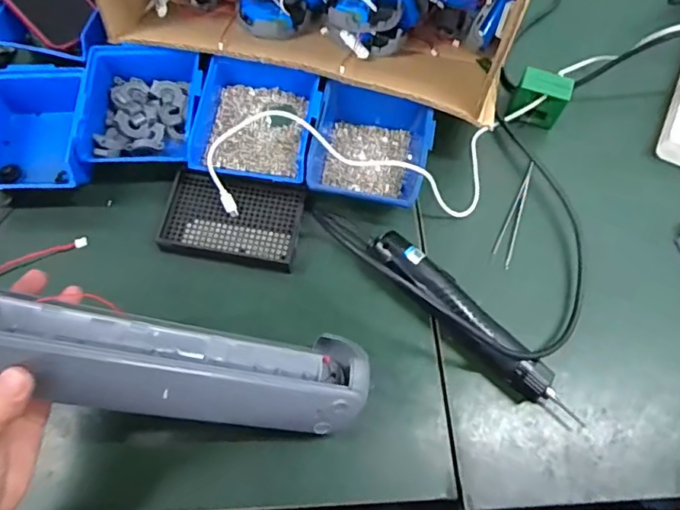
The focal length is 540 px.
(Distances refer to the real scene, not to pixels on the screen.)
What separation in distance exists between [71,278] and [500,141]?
0.493 m

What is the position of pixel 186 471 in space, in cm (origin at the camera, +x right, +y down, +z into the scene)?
(-13.4, 18.9, 46.8)

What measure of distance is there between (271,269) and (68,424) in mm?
235

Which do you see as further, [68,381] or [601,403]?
[601,403]

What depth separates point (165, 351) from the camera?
368mm

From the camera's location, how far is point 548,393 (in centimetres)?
48.2

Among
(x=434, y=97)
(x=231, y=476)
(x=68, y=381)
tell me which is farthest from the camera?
(x=434, y=97)

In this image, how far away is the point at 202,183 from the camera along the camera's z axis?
56.3 cm

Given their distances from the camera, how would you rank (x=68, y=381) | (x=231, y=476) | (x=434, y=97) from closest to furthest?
(x=68, y=381) < (x=231, y=476) < (x=434, y=97)

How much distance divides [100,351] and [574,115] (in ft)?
1.851

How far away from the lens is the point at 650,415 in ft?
1.651

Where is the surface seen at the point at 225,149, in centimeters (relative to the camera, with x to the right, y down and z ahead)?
(-12.2, -11.2, 57.4)

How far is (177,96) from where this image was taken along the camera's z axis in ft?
2.006

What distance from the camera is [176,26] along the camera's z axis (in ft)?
1.933

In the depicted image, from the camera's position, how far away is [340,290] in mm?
538

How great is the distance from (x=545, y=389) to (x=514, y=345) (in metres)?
0.045

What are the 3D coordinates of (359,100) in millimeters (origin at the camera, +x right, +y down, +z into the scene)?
(21, -166, 582)

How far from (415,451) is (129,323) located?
276 millimetres

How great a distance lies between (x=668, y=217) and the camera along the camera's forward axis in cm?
58.6

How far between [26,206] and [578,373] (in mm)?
582

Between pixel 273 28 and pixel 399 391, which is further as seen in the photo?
pixel 273 28

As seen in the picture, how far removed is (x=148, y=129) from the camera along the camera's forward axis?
59.6 cm

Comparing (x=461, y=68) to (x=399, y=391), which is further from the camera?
(x=461, y=68)
